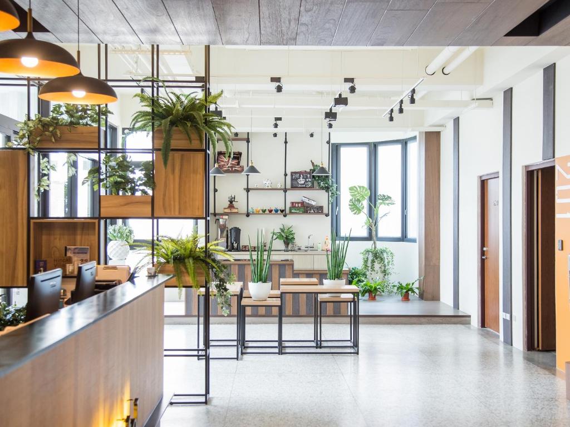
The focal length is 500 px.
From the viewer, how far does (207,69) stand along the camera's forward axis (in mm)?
4477

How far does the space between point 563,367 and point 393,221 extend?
565cm

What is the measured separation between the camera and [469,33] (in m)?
3.61

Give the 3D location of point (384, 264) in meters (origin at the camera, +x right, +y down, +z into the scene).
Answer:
(2.00, 1.02, 10.05)

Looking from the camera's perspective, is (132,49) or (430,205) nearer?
(132,49)

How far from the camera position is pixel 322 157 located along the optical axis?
1001 cm

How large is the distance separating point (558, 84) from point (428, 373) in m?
3.39

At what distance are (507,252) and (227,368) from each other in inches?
151

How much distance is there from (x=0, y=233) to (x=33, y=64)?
7.15 ft

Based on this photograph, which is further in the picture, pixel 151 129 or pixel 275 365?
pixel 275 365

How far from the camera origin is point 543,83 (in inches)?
223

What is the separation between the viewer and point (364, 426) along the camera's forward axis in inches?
153

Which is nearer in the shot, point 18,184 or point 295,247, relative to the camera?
point 18,184

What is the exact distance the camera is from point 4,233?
14.0 ft

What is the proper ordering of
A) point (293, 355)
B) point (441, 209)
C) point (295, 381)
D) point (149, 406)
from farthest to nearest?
point (441, 209) → point (293, 355) → point (295, 381) → point (149, 406)

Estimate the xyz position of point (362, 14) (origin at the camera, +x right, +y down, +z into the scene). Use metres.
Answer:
(0.50, -1.30, 3.26)

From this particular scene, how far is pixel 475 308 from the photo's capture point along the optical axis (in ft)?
25.3

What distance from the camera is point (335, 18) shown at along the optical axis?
3.33 meters

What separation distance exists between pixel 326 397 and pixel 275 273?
154 inches

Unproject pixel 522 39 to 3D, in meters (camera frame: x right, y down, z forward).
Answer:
(1.81, -1.33, 3.83)

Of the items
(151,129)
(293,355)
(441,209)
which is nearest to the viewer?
(151,129)

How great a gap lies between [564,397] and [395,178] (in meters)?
6.57

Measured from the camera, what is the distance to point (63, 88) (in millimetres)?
3086
